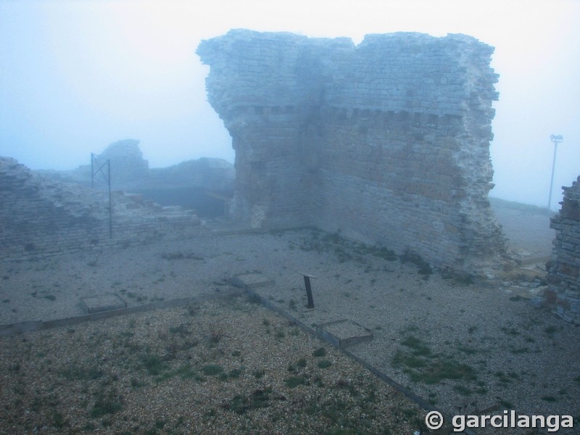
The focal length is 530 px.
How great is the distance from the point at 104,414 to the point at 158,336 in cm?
262

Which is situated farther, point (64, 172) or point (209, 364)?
point (64, 172)

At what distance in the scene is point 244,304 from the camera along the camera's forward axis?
1130 cm

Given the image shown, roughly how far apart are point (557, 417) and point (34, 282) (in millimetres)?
11170

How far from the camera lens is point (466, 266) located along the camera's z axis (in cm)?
1295

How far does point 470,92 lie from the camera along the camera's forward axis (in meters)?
12.7

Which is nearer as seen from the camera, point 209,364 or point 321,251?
point 209,364

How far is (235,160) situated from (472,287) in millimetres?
9431

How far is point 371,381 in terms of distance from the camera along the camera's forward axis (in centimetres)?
778

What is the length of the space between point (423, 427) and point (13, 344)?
22.5 feet

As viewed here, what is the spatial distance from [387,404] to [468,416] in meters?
1.05

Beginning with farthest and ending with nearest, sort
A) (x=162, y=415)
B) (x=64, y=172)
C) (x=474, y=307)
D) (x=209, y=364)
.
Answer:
(x=64, y=172)
(x=474, y=307)
(x=209, y=364)
(x=162, y=415)

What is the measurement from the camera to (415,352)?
352 inches

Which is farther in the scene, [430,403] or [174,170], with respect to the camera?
[174,170]

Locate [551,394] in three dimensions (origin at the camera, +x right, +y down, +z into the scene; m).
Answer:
(3.78, 2.55, 7.59)

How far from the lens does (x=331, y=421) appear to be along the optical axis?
6.79m

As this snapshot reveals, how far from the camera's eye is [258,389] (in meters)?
7.58

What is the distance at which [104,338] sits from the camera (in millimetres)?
9398

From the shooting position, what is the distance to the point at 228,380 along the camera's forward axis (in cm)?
789

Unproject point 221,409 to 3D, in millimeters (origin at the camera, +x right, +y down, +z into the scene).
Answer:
(-919, 2583, 7051)

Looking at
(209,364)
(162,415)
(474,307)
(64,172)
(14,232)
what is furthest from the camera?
(64,172)

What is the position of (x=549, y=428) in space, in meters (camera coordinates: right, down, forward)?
(3.35, 2.72, 6.77)

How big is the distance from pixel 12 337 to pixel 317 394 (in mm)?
5654
